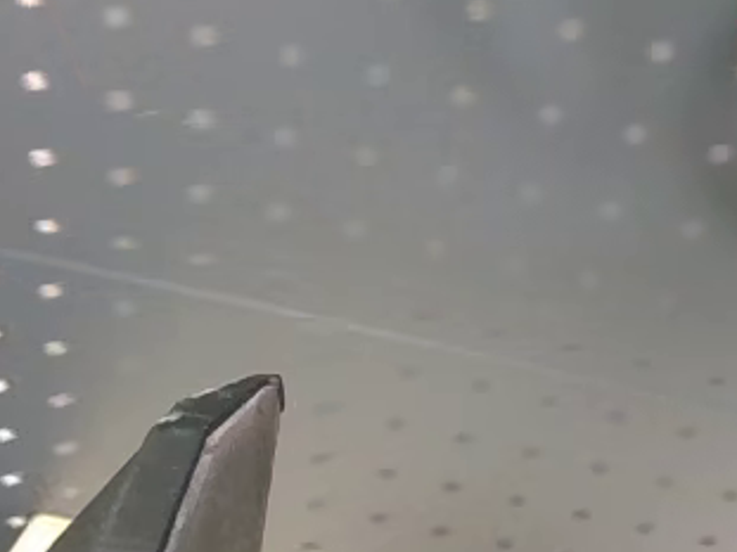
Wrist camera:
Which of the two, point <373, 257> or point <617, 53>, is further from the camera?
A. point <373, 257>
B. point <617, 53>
A

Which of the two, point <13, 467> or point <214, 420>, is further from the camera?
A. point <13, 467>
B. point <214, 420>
A

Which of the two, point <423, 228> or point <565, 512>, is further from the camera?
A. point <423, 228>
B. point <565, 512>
B

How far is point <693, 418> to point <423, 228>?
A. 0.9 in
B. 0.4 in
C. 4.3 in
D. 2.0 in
C

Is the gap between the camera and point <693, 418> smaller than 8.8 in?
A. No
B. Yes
A

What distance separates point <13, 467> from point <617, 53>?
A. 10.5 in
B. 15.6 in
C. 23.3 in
A

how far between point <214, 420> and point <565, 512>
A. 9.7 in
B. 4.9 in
A

